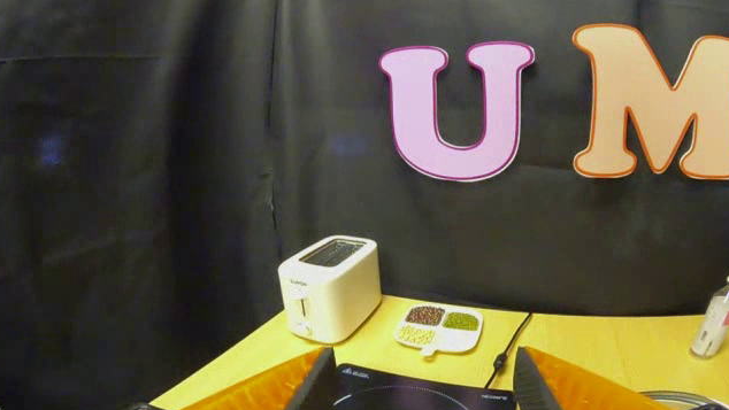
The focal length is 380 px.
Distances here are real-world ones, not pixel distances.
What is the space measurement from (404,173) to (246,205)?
1.205 feet

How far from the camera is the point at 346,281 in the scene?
2.116 ft

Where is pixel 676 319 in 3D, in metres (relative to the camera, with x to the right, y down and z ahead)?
(0.644, 0.297, 0.533)

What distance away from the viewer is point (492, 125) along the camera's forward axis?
0.602m

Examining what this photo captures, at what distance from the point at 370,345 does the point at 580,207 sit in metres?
0.478

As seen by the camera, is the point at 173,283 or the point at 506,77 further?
the point at 173,283

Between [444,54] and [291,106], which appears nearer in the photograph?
[444,54]

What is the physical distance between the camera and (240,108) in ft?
2.486

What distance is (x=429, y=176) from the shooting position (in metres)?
0.693

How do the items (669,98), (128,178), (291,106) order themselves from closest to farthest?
(669,98) < (128,178) < (291,106)

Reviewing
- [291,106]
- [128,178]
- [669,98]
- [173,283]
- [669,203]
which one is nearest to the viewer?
[669,98]

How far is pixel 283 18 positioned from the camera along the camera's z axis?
0.765m

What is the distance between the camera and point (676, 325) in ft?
1.712

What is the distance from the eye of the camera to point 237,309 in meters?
0.831

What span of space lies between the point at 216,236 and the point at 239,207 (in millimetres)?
90

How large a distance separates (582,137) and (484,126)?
0.177 m

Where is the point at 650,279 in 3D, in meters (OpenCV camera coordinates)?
(0.547, 0.178, 0.544)

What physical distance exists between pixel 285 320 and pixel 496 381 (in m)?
0.439

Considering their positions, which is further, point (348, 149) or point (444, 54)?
point (348, 149)

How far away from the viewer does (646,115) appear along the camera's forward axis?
45.2 cm

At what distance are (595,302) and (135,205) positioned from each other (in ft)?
3.047

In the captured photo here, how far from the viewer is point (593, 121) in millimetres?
506

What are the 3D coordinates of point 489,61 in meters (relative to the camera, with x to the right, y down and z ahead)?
(0.209, -0.286, 0.567)
